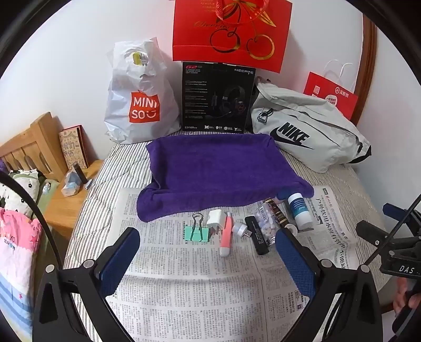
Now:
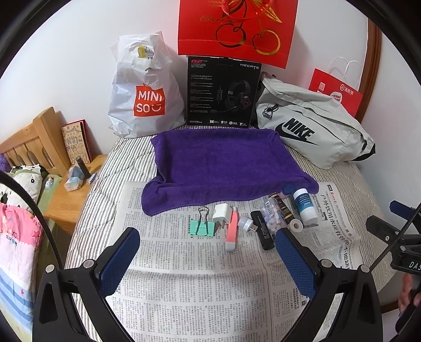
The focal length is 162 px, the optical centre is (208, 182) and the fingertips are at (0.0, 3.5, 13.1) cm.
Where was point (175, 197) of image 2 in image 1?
[169, 204]
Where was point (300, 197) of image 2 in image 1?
[295, 202]
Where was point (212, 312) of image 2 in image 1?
[207, 316]
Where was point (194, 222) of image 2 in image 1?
[189, 228]
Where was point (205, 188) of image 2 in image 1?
[199, 194]
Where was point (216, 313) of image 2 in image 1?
[212, 318]
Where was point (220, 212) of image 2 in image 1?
[214, 218]
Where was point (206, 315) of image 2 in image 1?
[201, 319]
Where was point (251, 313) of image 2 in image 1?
[246, 317]
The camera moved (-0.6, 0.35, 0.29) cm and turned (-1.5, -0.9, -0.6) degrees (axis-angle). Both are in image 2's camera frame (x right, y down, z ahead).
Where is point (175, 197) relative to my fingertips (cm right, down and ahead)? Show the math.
Same point in image 1: (169, 204)
Lens distortion: small
With the camera's turn undone = (169, 204) rotated by (1.5, 0.9, 0.6) degrees = (172, 199)
Disparity in x = 172 - 175 = -3 px, too small to triangulate
Estimated depth ≈ 29.1 cm
Right of the camera ≈ -6.1 cm
Down from the camera ≈ 2.7 cm
From the fingertips = (right, down, depth) - fingertips = (-6.1, 2.7, 29.1) - (0.0, 3.5, 13.1) = (-6.1, -0.8, 16.0) cm
Is that point where the fingertips would close? no
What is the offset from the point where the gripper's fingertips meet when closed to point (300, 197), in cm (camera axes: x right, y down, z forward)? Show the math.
Same point in image 1: (295, 202)
Lens distortion: too large to triangulate
Estimated depth ≈ 29.8 cm
Right of the camera ≈ 19.2 cm
Down from the camera ≈ 3.1 cm
From the fingertips = (right, down, depth) - fingertips = (19.2, 3.1, 29.8) - (0.0, 3.5, 13.1) = (19.2, -0.4, 16.7) cm
Is that point where the fingertips would close? no
